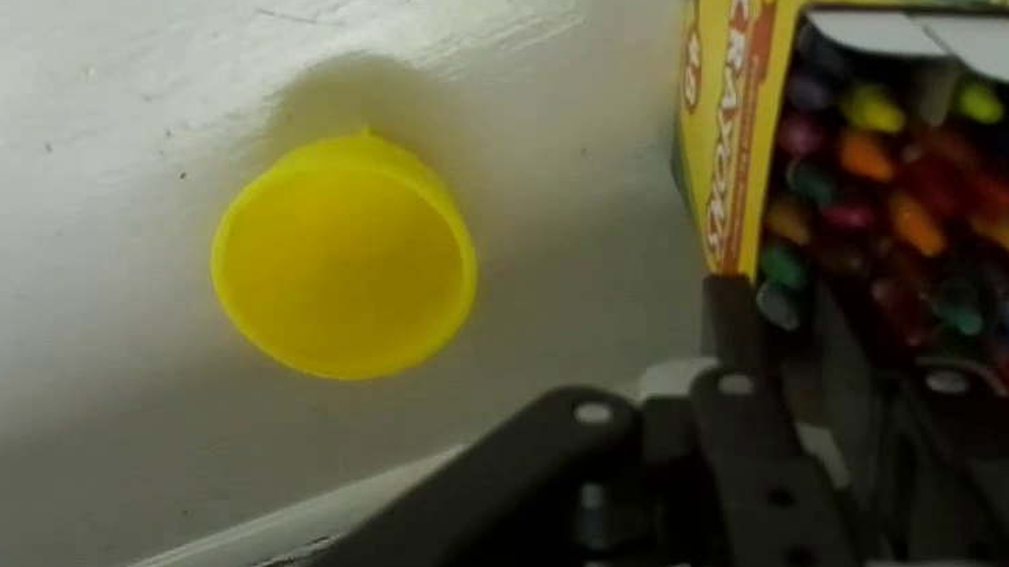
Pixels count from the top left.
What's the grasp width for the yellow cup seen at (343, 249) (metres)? 0.061
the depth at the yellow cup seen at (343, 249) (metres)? 0.262
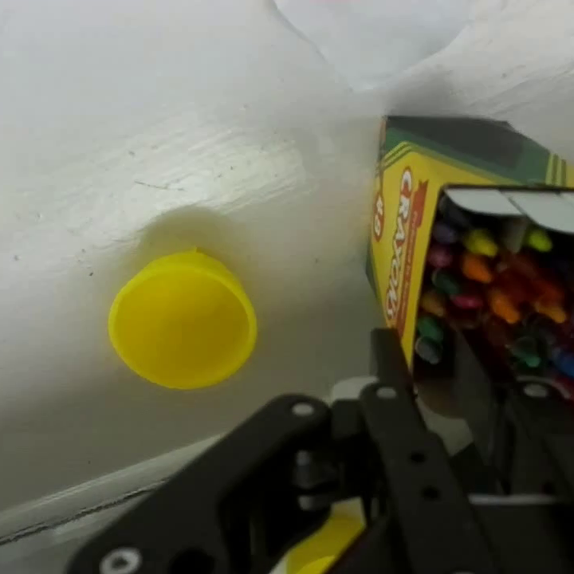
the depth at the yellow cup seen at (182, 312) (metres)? 0.269
